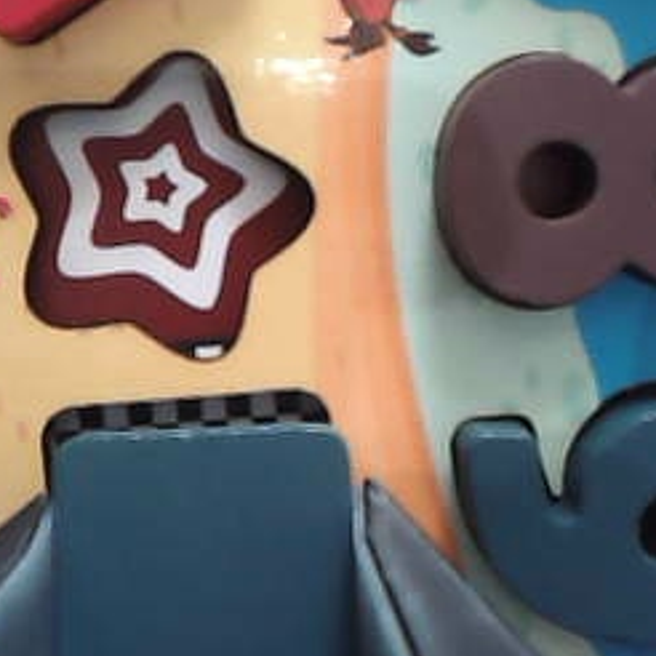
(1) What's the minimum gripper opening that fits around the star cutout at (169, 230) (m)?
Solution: 0.031
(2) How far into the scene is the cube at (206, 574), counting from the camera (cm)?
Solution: 12.0
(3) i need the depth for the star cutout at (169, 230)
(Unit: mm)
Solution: 135
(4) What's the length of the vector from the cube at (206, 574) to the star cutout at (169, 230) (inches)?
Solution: 1.5
